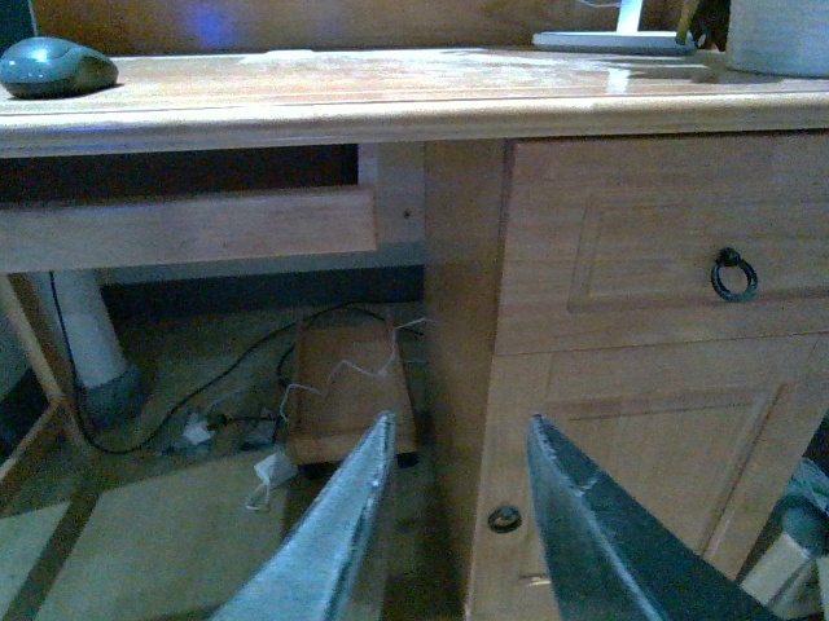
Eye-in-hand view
The gripper's remaining advance to be level with the mouse is 0.33 m.
The planar move that aligns the end effector with the mouse is 0.28 m to the left and 0.04 m up.
